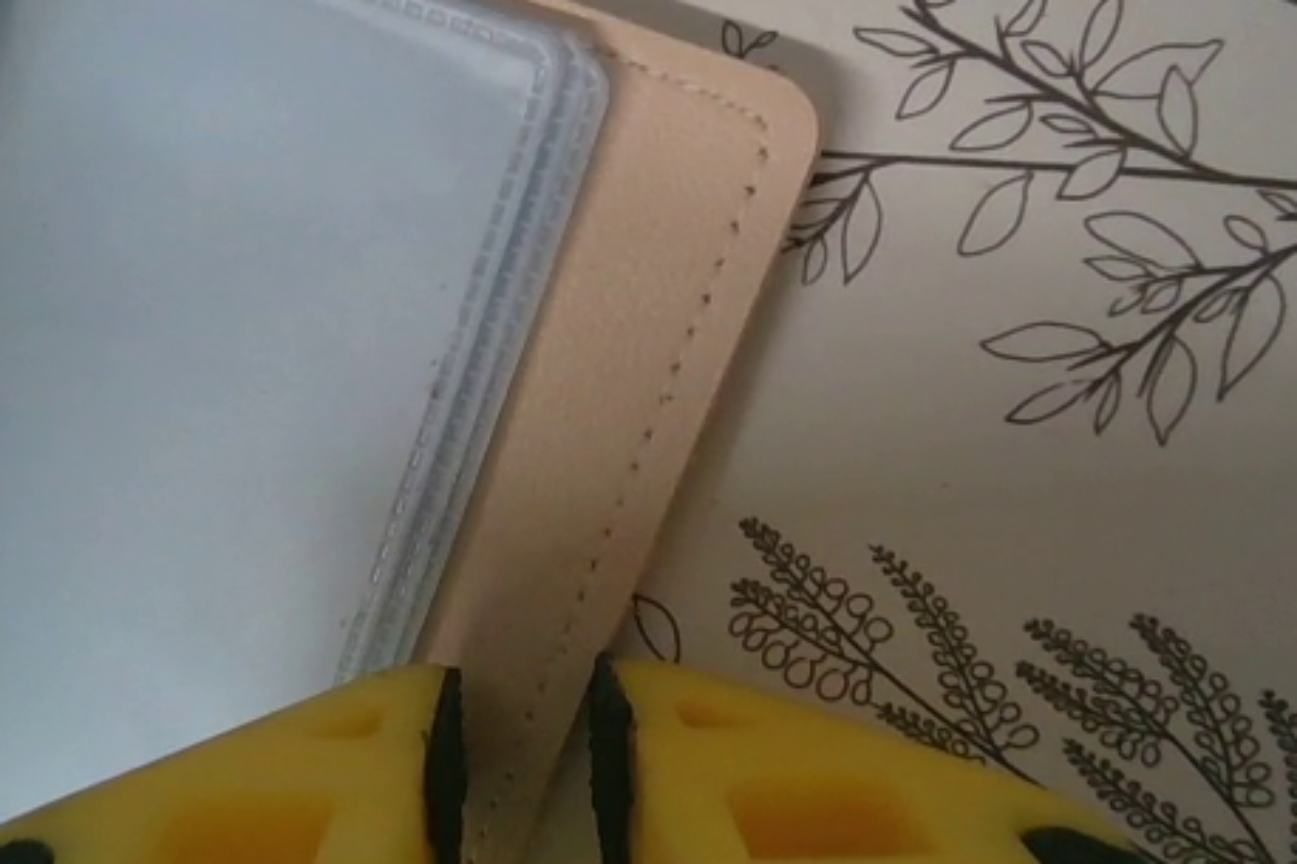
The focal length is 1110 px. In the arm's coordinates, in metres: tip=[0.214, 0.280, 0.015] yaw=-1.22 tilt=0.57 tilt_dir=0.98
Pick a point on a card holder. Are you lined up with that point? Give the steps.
Card holder: pixel (652, 264)
Spot straight below the gripper: (529, 712)
Gap right in the picture ≈ 0.012 m
Gap up in the picture ≈ 0.037 m
Picture right, in the arm's axes = (cos(yaw), sin(yaw)) = (cos(-1.22), sin(-1.22)) = (0.344, -0.939)
Picture up, in the arm's axes = (-sin(yaw), cos(yaw)) = (0.939, 0.344)
Move = gap right × picture right + gap up × picture up = 0.012 × (0.344, -0.939) + 0.037 × (0.939, 0.344) = (0.039, 0.001) m
Goal = tip + move = (0.214, 0.280) + (0.039, 0.001) = (0.253, 0.281) m
Distance to move = √(0.039² + 0.001²) = 0.039 m
Lined up (within 0.02 m)? 0.039 ≥ 0.02, so no
